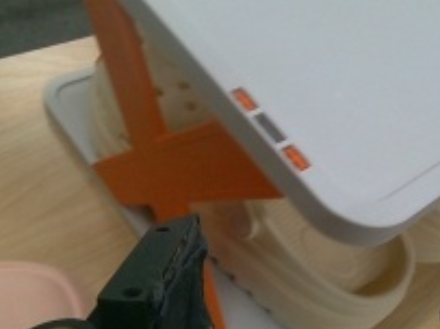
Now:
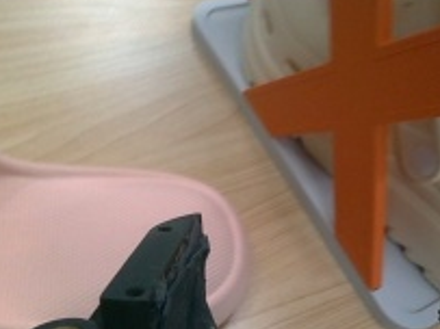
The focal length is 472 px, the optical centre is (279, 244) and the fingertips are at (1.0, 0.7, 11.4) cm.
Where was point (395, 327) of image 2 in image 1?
out of view
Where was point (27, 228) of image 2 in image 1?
out of view
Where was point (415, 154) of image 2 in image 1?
[231, 215]
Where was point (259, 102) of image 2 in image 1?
[106, 174]
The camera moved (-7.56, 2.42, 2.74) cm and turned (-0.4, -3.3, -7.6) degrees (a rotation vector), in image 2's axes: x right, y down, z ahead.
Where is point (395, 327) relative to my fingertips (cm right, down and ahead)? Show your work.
In image 1: out of view, so can't triangulate
Estimated depth ≈ 25.0 cm
Right of the camera = (x − centre x) × depth / focal length = (395 − 279) × 25.0 / 472 = 6.1 cm
Down from the camera = (y − centre y) × depth / focal length = (327 − 244) × 25.0 / 472 = 4.4 cm
From the fingertips = (right, down, depth) − fingertips = (6.1, 4.4, 25.0) − (1.0, 0.7, 11.4) = (5.1, 3.7, 13.6) cm
Between the fingers? no
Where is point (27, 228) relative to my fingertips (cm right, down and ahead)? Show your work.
In image 1: out of view, so can't triangulate
Estimated depth ≈ 20.5 cm
Right of the camera ≈ -11.1 cm
Down from the camera ≈ -0.7 cm
From the fingertips = (right, down, depth) − fingertips = (-11.1, -0.7, 20.5) − (1.0, 0.7, 11.4) = (-12.1, -1.4, 9.1) cm
Between the fingers? no
